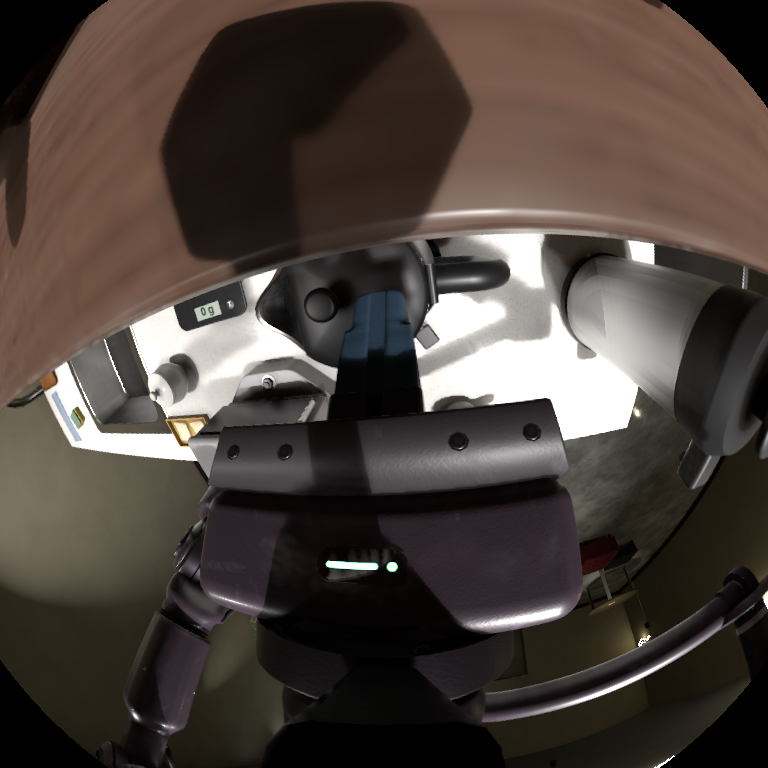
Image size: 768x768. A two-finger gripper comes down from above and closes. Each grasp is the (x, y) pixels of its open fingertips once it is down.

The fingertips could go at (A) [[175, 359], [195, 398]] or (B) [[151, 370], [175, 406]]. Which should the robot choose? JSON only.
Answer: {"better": "B", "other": "misses"}

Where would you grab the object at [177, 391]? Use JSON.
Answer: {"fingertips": [[152, 370], [175, 407]]}

